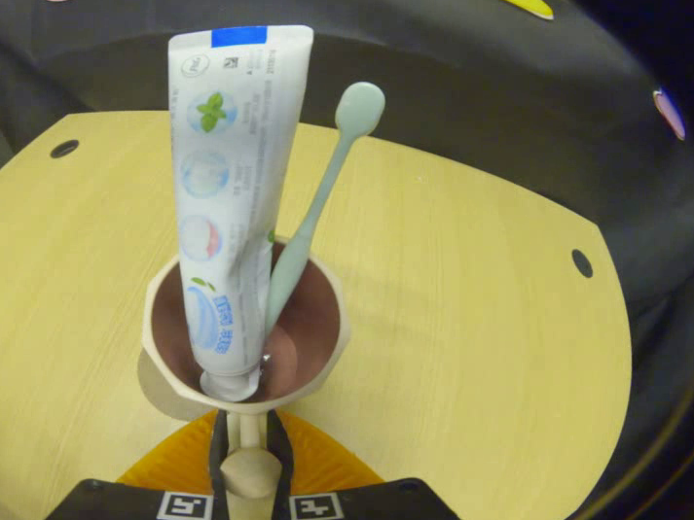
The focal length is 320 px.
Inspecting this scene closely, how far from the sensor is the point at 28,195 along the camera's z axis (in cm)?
22.3

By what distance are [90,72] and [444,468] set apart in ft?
2.55

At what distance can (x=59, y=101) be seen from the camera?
0.36m

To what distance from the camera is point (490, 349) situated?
0.24 m

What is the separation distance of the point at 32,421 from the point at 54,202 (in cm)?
27.0

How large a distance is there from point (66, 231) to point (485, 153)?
0.57 meters

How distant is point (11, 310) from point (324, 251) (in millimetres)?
291

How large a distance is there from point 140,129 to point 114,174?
12.9 cm

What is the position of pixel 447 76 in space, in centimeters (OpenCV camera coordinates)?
(16.1, -27.7, 34.2)

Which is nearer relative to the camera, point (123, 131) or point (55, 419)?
point (55, 419)

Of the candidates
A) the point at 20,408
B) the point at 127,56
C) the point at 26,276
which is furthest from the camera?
the point at 127,56

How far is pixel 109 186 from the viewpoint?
26.0 centimetres

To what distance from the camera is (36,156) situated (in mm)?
271

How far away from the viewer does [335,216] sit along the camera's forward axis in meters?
0.29

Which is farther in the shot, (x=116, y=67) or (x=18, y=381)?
(x=116, y=67)

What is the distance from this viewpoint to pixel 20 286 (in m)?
0.16

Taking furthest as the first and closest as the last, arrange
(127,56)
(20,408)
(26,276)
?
(127,56)
(26,276)
(20,408)

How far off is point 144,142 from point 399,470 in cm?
48.1

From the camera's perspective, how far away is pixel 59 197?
0.767ft

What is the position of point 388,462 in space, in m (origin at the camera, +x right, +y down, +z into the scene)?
(0.040, 0.146, 0.166)

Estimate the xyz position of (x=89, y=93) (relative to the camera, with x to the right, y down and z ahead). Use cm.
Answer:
(-44.8, -38.7, 36.2)

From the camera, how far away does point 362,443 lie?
17.1 cm
